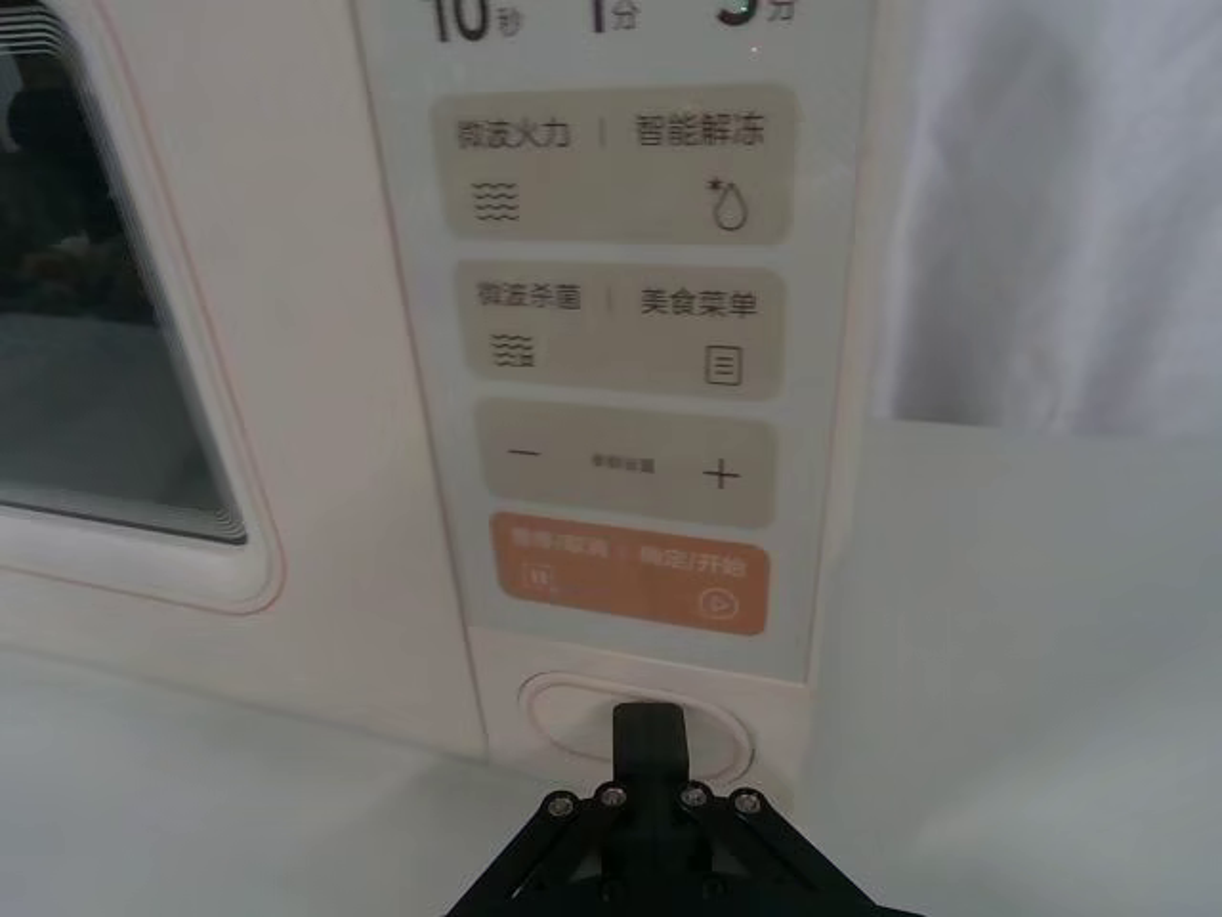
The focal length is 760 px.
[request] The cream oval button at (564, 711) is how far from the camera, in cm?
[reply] Roughly 18.2 cm.
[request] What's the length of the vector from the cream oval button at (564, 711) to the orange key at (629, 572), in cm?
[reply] approx 4.9 cm
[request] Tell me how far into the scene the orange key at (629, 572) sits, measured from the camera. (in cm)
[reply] I'd estimate 15.5 cm.
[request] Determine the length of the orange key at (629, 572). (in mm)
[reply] around 58 mm
